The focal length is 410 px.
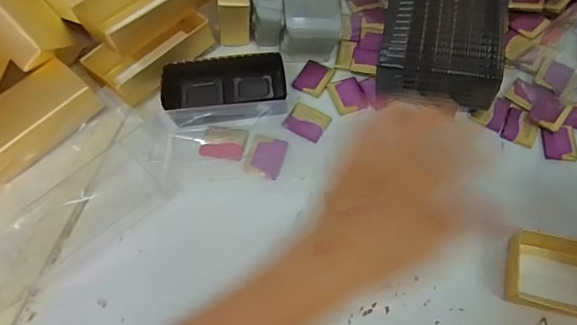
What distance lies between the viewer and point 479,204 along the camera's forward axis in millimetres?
362

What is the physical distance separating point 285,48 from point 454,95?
0.187m

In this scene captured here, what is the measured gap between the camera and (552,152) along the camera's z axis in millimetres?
373

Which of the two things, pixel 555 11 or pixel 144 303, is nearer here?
pixel 144 303

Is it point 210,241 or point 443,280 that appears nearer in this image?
point 443,280

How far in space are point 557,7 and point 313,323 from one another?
43.4 centimetres

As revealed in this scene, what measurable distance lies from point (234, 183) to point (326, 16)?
194mm

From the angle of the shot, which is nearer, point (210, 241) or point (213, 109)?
point (210, 241)

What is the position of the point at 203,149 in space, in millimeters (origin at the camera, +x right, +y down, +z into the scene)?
(-78, -12, 407)

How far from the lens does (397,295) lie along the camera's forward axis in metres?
0.329

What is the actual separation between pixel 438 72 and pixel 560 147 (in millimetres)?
150

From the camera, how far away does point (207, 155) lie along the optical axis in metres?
0.404

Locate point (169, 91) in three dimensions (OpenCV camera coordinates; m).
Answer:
(-0.112, -0.069, 0.422)

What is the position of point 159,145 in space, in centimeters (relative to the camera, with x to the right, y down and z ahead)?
(-11.8, -1.5, 40.8)

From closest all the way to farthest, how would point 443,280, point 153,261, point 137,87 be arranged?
1. point 443,280
2. point 153,261
3. point 137,87

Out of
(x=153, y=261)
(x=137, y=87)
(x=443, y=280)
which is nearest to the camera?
(x=443, y=280)

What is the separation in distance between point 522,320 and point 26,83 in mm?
487

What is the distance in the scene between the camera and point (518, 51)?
0.417 meters

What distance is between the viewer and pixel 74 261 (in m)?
0.370

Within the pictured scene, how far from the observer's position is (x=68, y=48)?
445 mm

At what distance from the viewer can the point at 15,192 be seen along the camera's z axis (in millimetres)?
405

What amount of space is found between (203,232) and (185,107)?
12.7cm

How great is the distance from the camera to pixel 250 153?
0.401 meters
